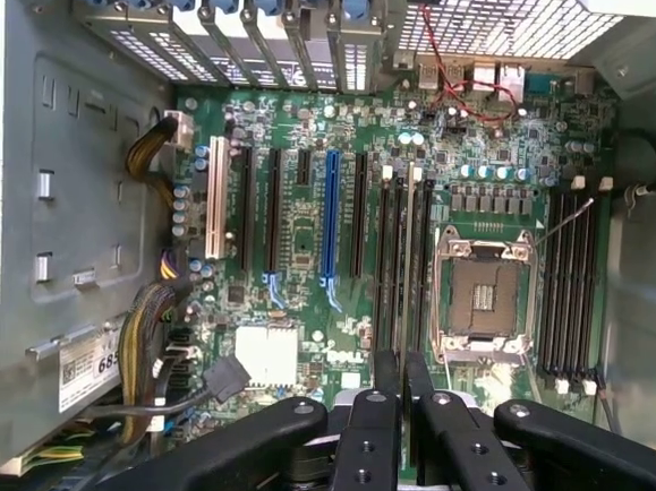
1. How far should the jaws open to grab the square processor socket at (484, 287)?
0.049 meters.
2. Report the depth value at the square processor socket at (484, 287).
0.328 meters.
